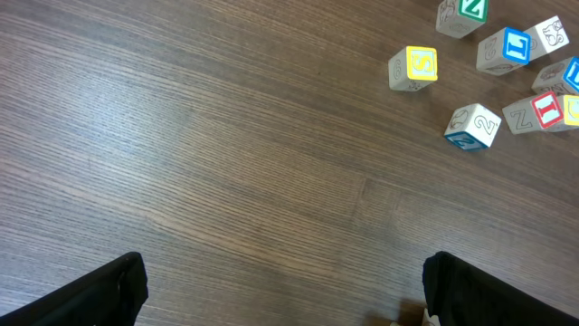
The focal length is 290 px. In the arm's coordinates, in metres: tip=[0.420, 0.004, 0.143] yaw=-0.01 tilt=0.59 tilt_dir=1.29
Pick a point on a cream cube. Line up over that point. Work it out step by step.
Cream cube: at (412, 66)
Spot straight below the gripper: (256, 223)
Gap right in the image ≈ 0.129 m
Gap up in the image ≈ 0.135 m
Image right, in the arm's axes = (cos(yaw), sin(yaw)) = (cos(-0.01), sin(-0.01)) = (1.000, -0.010)
Image up, in the arm's axes = (-sin(yaw), cos(yaw)) = (0.010, 1.000)
Move = gap right * image right + gap up * image up = 0.129 * (1.000, -0.010) + 0.135 * (0.010, 1.000) = (0.130, 0.134) m
Goal = tip + move = (0.420, 0.004) + (0.130, 0.134) = (0.550, 0.138) m
Distance to move = sqrt(0.130^2 + 0.134^2) = 0.187 m
Lined up already (within 0.02 m)? 0.187 >= 0.02, so no
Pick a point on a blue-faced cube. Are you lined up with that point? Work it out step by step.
Blue-faced cube: at (473, 125)
Spot straight below the gripper: (256, 223)
Gap right in the image ≈ 0.188 m
Gap up in the image ≈ 0.088 m
Image right, in the arm's axes = (cos(yaw), sin(yaw)) = (cos(-0.01), sin(-0.01)) = (1.000, -0.010)
Image up, in the arm's axes = (-sin(yaw), cos(yaw)) = (0.010, 1.000)
Move = gap right * image right + gap up * image up = 0.188 * (1.000, -0.010) + 0.088 * (0.010, 1.000) = (0.189, 0.086) m
Goal = tip + move = (0.420, 0.004) + (0.189, 0.086) = (0.609, 0.090) m
Distance to move = sqrt(0.189^2 + 0.086^2) = 0.208 m
Lined up (within 0.02 m)? 0.208 >= 0.02, so no
